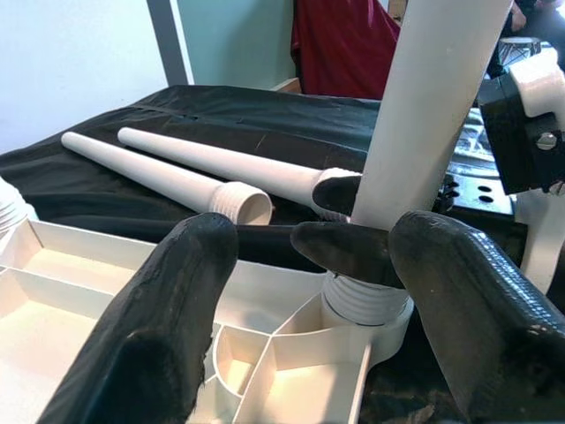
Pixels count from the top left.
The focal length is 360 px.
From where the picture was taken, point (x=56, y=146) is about 58 cm away.
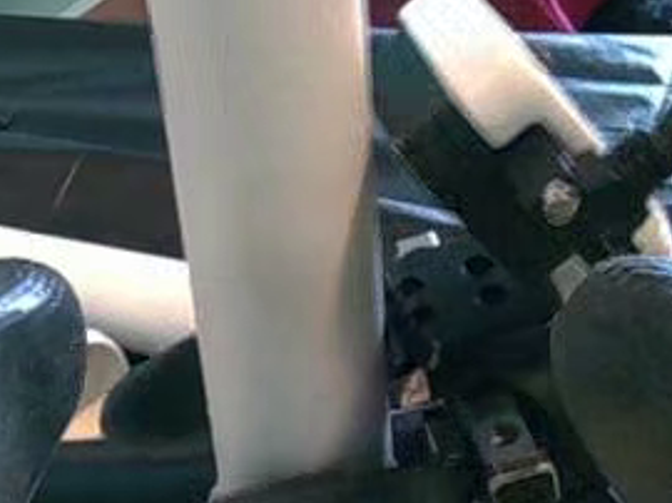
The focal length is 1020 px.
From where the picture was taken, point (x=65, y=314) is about 10 cm away.
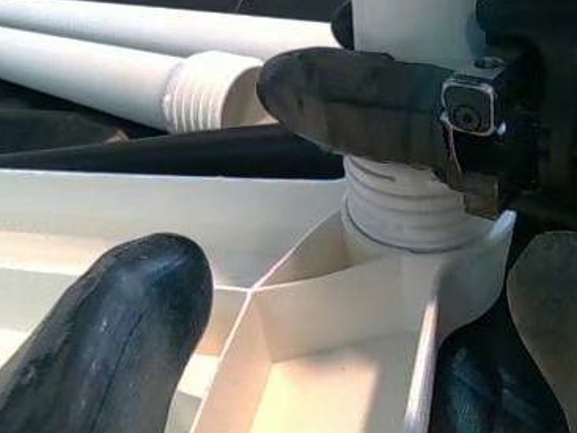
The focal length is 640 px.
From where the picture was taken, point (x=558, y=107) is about 12 cm away.
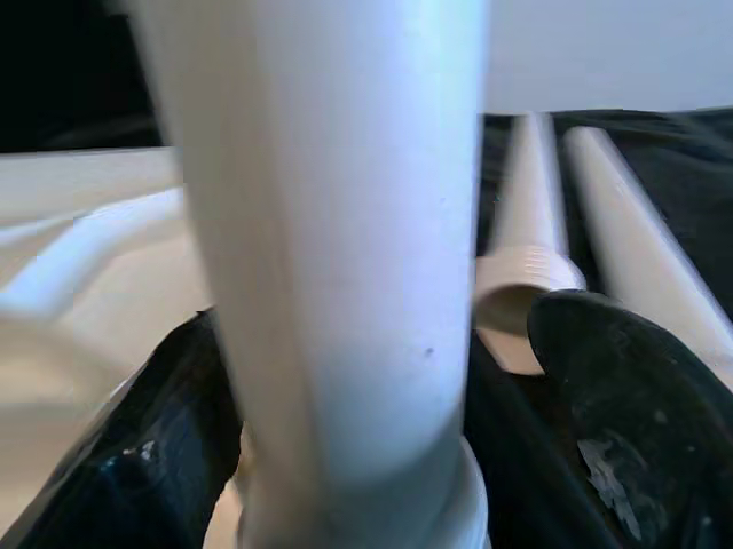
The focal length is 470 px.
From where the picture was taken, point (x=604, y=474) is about 7 cm away.
